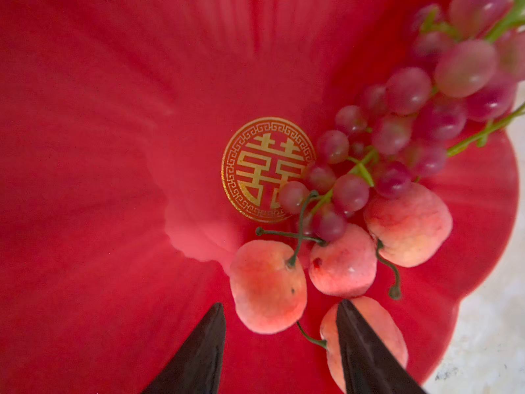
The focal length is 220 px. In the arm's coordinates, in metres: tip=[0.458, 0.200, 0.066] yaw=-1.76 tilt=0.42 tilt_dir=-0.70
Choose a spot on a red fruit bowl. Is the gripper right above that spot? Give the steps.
Red fruit bowl: at (76, 136)
Spot straight below the gripper: (277, 308)
Gap right in the picture ≈ -0.082 m
Gap up in the picture ≈ 0.071 m
Picture right, in the arm's axes = (cos(yaw), sin(yaw)) = (cos(-1.76), sin(-1.76)) = (-0.188, -0.982)
Picture up, in the arm's axes = (-sin(yaw), cos(yaw)) = (0.982, -0.188)
Move = gap right · picture right + gap up · picture up = -0.082 · (-0.188, -0.982) + 0.071 · (0.982, -0.188) = (0.085, 0.067) m
Goal = tip + move = (0.458, 0.200) + (0.085, 0.067) = (0.543, 0.267) m
Length of the move = √(0.085² + 0.067²) = 0.108 m
Lined up (within 0.02 m)? 0.108 ≥ 0.02, so no
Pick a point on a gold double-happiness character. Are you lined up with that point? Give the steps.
Gold double-happiness character: at (264, 166)
Spot straight below the gripper: (277, 308)
Gap right in the picture ≈ 0.002 m
Gap up in the picture ≈ 0.058 m
Picture right, in the arm's axes = (cos(yaw), sin(yaw)) = (cos(-1.76), sin(-1.76)) = (-0.188, -0.982)
Picture up, in the arm's axes = (-sin(yaw), cos(yaw)) = (0.982, -0.188)
Move = gap right · picture right + gap up · picture up = 0.002 · (-0.188, -0.982) + 0.058 · (0.982, -0.188) = (0.057, -0.013) m
Goal = tip + move = (0.458, 0.200) + (0.057, -0.013) = (0.515, 0.187) m
Length of the move = √(0.057² + (-0.013)²) = 0.058 m
Lined up (within 0.02 m)? 0.058 ≥ 0.02, so no
